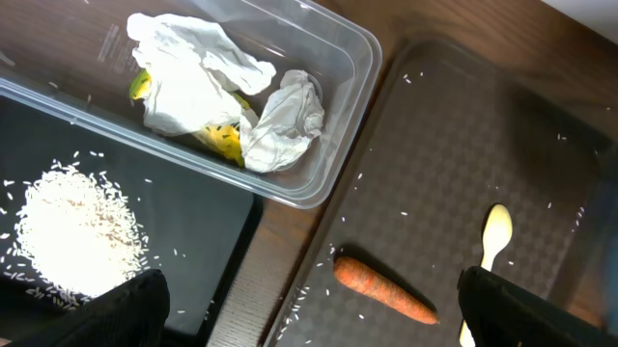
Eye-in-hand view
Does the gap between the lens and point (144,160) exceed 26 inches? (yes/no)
No.
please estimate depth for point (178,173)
290 millimeters.
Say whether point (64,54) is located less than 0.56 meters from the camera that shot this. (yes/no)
Yes.
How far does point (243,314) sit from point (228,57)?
242 millimeters.
